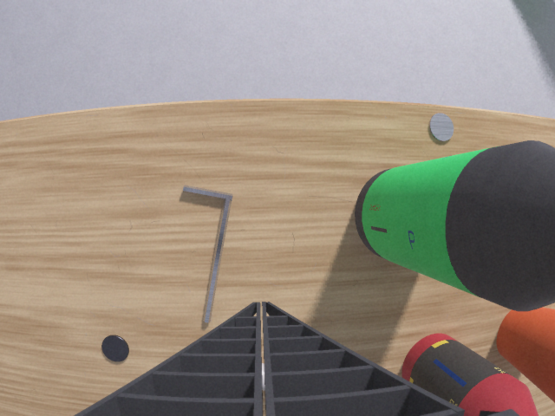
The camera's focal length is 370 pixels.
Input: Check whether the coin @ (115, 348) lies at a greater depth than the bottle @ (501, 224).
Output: yes
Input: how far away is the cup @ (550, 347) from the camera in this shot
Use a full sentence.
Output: The camera is separated from the cup @ (550, 347) by 18.6 cm.
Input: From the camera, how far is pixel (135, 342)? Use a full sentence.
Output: The camera sees pixel (135, 342) at a depth of 22.5 cm.
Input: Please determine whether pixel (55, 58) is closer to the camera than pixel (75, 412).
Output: no
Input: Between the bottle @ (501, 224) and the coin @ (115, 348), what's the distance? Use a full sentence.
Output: The distance separating the bottle @ (501, 224) and the coin @ (115, 348) is roughly 23.7 cm.
